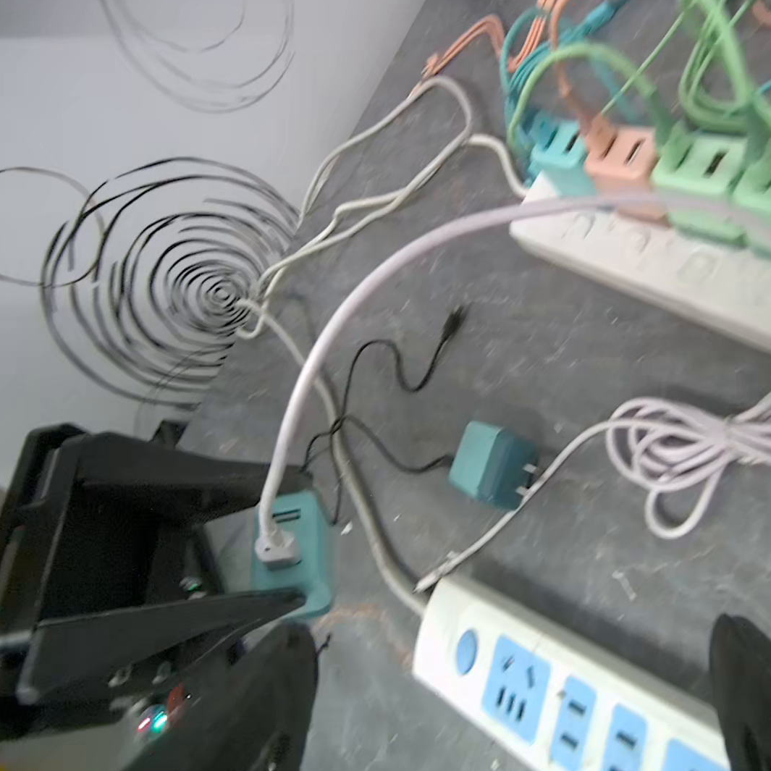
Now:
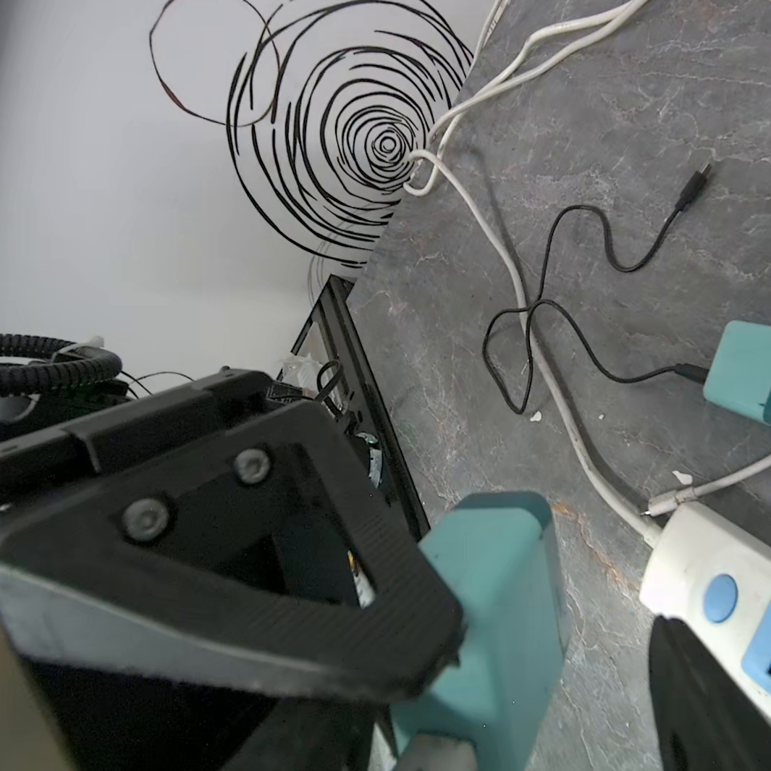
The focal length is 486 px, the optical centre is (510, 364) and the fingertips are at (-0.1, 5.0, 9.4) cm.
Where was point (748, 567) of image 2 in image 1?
[482, 618]
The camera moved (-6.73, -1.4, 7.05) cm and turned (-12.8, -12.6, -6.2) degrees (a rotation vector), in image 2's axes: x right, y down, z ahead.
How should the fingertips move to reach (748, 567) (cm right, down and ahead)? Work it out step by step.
Match in image 1: (482, 618)
Lens distortion: small
With the camera's turn undone = (482, 618) rotated by (12.8, 12.6, 6.2) degrees = (568, 495)
Disparity in x = 568 - 748 = -180 px
Pixels from centre = 568 - 510 = 58 px
Depth = (focal length × move right - pixels from centre × move ahead) / disparity = (486 × (-6.73) - 58 × 7.05) / (-180) = (-3270.78 - 408.9) / (-180) = -3679.68 / (-180) = 20.4 cm
Right of the camera ≈ 10.0 cm
Down from the camera ≈ 8.0 cm
Offset = (right, down, depth) - fingertips = (10.0, 8.0, 20.4) - (-0.1, 5.0, 9.4) = (10.1, 3.0, 11.0) cm
Between the fingers? no
